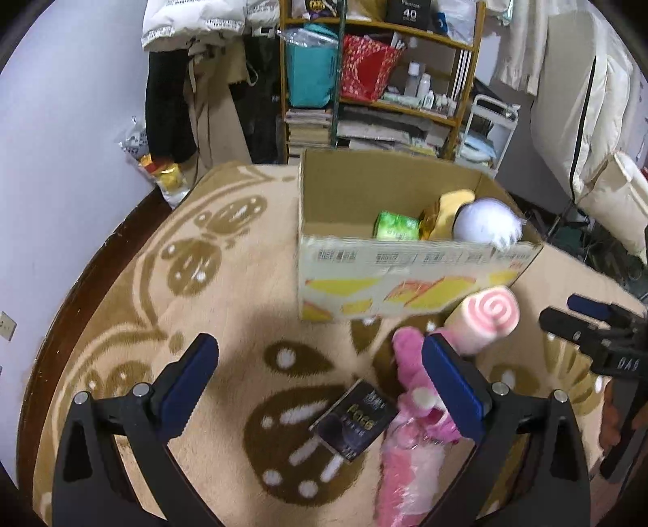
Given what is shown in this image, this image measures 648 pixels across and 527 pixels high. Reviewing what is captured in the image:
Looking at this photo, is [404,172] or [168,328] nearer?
[168,328]

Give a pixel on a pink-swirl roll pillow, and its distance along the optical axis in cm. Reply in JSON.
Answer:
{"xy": [489, 320], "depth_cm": 19.4}

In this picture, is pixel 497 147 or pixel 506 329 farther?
pixel 497 147

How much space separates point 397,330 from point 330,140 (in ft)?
2.58

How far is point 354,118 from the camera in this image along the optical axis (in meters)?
0.88

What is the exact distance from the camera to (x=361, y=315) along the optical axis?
9.33 inches

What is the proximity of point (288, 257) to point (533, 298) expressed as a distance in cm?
36.6

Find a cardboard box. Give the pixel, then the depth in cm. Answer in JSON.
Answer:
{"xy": [389, 279], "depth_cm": 19.1}

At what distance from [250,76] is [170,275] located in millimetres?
917

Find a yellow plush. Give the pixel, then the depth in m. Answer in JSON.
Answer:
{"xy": [447, 207], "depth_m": 0.280}

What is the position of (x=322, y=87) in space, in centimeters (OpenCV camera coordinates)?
(0.8, -61.9, 72.0)

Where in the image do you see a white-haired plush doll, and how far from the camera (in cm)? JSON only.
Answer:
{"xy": [485, 222], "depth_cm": 17.4}

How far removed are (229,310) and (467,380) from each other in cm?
22.9

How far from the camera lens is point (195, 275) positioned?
28.0 centimetres

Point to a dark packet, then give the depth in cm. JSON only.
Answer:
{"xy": [353, 422], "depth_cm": 17.2}

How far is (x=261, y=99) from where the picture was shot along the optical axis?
86.9 centimetres

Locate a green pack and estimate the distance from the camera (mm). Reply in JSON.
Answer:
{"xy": [394, 228], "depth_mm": 288}

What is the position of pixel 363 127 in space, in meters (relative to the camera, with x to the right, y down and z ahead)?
(0.175, -0.551, 0.888)

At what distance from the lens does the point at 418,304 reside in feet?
0.75

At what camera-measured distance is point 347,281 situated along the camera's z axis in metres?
0.19

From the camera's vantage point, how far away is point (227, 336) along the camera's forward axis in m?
0.23

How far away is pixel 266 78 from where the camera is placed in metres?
0.82

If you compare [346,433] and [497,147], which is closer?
[346,433]
